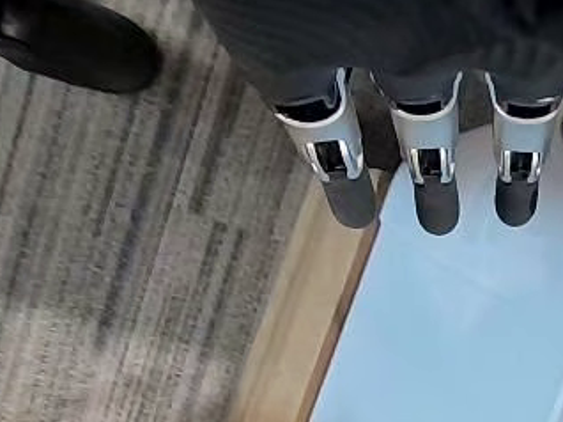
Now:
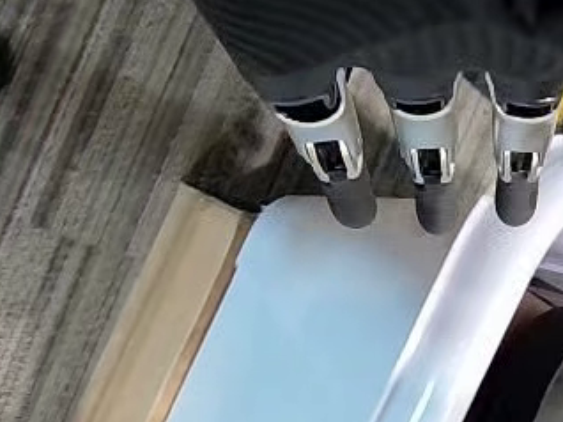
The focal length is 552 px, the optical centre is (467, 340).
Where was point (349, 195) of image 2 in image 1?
on the gripper
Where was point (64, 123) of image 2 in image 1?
[211, 109]
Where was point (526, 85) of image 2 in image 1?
on the gripper
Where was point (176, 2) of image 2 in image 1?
out of view
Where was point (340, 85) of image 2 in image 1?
on the gripper
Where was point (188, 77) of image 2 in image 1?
hidden
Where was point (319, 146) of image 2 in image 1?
on the gripper
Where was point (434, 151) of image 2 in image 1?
on the gripper
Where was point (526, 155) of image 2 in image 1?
on the gripper
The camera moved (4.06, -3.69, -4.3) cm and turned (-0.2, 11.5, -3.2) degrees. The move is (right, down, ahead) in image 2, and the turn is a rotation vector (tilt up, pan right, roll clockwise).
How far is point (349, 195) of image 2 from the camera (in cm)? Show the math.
In image 1: it moves with the camera, so can't triangulate
Depth by eye ~ 15.5 cm
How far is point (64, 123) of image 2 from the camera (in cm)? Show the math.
In image 1: (211, 109)
Lens distortion: small
Corrected for the turn = (211, 109) rotated by (0.2, -11.5, 3.2) degrees = (76, 59)
Shift in y = 59 - 123 = -64 px
Pixels from centre = 59 - 340 = -281 px
Depth = (focal length * move down - pixels from centre * move ahead) / shift = (552 * (-3.69) - (-281) * (-4.3)) / (-64) = (-2036.88 - 1208.3) / (-64) = -3245.18 / (-64) = 50.7 cm
